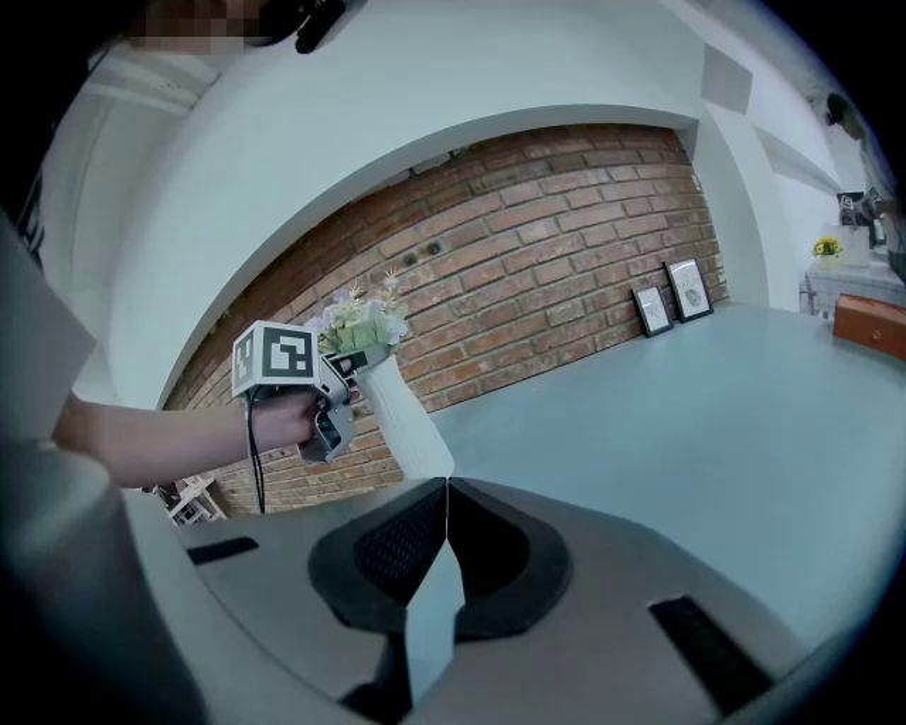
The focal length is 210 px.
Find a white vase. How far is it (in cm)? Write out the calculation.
Pixel: (414, 439)
Edge pixels: (384, 436), (426, 412)
Apparent size = √((426 - 384)² + (436 - 412)²) = 48 px
True size ≈ 7.8 cm
Depth = focal length · true size / apparent size = 210 · 7.8 / 48 = 34.1 cm
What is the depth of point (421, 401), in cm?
66.2
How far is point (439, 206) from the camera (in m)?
0.489
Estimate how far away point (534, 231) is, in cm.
49.2
